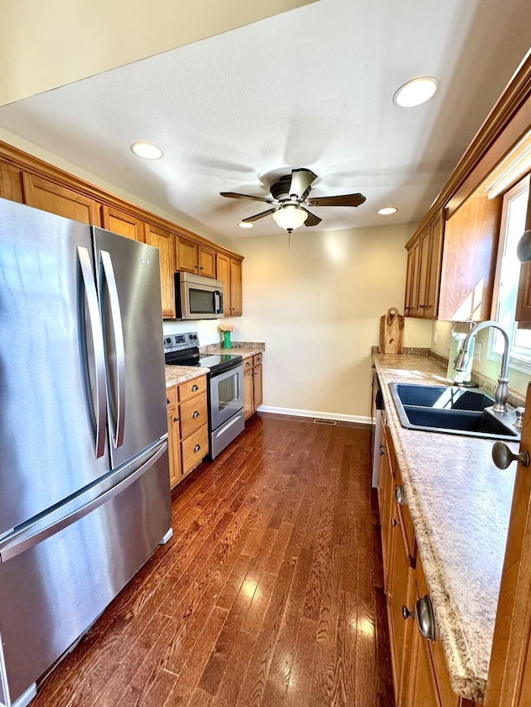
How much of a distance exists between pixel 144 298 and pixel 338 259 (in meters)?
2.75

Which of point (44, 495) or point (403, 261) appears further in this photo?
point (403, 261)

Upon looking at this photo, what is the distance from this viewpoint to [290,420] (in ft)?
12.5

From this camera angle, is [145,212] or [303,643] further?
[145,212]

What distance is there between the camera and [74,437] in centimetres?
114

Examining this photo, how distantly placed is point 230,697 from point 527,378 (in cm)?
196

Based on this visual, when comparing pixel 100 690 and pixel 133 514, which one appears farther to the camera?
pixel 133 514

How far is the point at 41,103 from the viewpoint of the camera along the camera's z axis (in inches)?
54.8

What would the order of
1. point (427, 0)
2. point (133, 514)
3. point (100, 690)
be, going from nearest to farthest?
1. point (427, 0)
2. point (100, 690)
3. point (133, 514)

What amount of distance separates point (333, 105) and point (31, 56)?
1.43 m

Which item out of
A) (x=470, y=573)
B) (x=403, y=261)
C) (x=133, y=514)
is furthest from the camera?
(x=403, y=261)

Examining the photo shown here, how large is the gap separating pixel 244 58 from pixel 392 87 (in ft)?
2.18

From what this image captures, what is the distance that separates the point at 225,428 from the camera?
2929mm

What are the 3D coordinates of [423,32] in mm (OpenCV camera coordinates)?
(571, -1158, 1026)

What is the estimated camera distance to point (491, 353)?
1.85 m

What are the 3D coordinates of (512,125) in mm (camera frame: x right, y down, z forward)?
(931, -859, 1070)

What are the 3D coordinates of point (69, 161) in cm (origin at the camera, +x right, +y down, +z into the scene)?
(-134, -131, 195)

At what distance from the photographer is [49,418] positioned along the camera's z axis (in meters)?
1.05

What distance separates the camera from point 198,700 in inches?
42.4

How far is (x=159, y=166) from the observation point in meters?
1.99

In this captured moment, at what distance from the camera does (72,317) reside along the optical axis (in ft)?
3.65

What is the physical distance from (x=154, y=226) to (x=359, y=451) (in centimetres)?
289

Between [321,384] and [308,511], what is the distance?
6.36ft
